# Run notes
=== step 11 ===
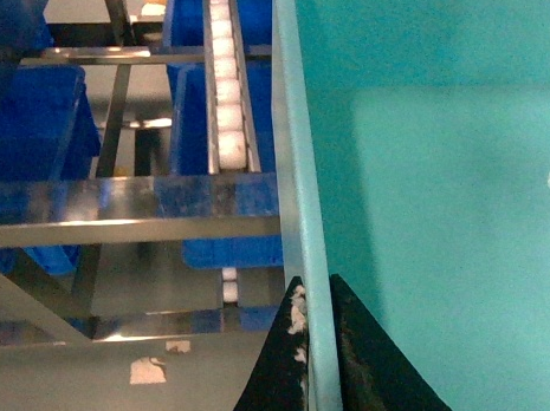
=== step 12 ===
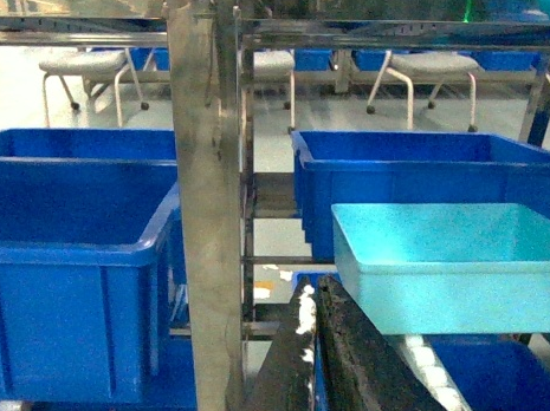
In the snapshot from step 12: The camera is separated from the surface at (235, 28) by 27 cm.
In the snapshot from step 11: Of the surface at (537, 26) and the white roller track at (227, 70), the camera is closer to the surface at (537, 26).
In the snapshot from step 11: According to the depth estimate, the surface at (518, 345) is 18 cm from the camera.
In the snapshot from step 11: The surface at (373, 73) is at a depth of 21 cm.
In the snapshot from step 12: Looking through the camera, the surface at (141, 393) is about 48 cm away.
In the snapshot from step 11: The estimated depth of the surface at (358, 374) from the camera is 7 cm.
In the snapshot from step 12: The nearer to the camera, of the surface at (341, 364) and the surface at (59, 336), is the surface at (341, 364).
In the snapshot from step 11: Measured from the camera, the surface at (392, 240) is 19 cm away.
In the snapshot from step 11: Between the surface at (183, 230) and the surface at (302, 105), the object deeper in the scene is the surface at (183, 230).
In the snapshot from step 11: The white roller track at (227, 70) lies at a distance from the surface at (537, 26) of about 32 cm.
